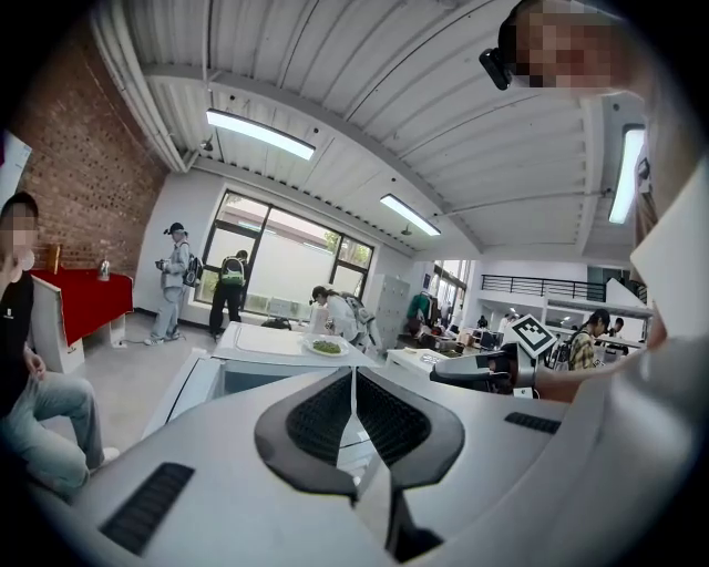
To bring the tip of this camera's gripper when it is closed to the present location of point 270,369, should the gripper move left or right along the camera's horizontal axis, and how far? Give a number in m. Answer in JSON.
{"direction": "left", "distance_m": 0.201}

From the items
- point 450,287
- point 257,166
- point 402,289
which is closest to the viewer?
point 257,166

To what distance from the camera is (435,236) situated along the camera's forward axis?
341.3cm

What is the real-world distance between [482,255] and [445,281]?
2708 mm

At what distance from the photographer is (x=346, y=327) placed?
6.410 feet

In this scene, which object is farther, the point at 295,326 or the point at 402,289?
the point at 402,289

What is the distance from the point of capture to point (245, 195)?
2758 millimetres

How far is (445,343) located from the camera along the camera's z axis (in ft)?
13.26

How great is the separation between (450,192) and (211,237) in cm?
406.8

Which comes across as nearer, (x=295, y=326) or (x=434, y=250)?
(x=295, y=326)

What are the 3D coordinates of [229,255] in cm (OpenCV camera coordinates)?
(-238.5, -60.9, 275.1)

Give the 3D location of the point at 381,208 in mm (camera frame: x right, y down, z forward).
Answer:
(508, -1487, 2988)

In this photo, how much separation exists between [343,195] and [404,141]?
1596mm

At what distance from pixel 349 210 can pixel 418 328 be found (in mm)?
3623

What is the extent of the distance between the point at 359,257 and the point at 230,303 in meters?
3.01

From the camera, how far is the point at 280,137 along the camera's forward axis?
126.8 centimetres

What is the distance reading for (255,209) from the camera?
9.558 feet

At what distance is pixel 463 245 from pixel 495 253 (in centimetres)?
74.0

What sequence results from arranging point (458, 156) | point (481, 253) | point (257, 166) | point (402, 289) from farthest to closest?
point (402, 289) → point (481, 253) → point (257, 166) → point (458, 156)

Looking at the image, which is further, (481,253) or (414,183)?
(481,253)

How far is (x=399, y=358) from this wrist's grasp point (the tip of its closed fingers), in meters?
1.69

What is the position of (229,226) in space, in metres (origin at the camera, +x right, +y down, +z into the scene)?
(-2.398, -1.167, 2.689)

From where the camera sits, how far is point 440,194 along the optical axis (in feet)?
6.90

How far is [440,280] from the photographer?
5489mm

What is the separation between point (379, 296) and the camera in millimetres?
3776

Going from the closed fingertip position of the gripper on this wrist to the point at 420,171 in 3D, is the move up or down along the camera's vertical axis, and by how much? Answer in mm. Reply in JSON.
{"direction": "up", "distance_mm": 1517}

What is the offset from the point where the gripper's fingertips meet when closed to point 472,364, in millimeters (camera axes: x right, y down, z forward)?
(156, 56, 85)
